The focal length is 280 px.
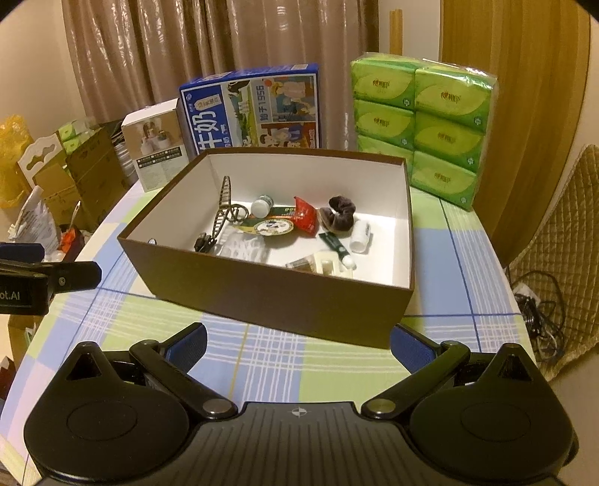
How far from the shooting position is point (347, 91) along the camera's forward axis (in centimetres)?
120.1

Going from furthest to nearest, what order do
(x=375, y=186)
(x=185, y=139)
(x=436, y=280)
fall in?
(x=185, y=139) → (x=375, y=186) → (x=436, y=280)

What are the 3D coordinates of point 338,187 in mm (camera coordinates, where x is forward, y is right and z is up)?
(444, 64, 117)

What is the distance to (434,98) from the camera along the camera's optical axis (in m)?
0.364

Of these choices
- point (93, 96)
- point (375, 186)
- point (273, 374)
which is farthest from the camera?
point (93, 96)

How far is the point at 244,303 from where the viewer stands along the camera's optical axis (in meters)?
0.308

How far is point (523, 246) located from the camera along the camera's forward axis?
0.770m

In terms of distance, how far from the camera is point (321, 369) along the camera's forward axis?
11.61 inches

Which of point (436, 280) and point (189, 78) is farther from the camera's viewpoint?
point (189, 78)

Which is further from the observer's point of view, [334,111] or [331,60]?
[334,111]

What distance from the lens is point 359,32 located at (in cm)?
96.1

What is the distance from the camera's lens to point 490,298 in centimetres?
33.0

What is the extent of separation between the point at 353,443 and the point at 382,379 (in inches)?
10.44

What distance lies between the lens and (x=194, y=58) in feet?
3.638

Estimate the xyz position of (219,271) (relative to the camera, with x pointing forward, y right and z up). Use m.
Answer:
(0.273, -0.079, -0.012)

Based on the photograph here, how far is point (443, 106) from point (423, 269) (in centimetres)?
27.0

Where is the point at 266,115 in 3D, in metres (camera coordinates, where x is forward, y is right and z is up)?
(0.493, -0.063, 0.280)

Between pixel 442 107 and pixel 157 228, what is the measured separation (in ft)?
1.594

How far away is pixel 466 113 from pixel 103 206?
1396mm

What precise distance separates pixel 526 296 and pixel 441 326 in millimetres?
494

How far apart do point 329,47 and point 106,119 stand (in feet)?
4.865

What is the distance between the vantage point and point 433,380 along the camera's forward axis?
0.218ft

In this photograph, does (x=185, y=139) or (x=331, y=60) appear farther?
(x=331, y=60)
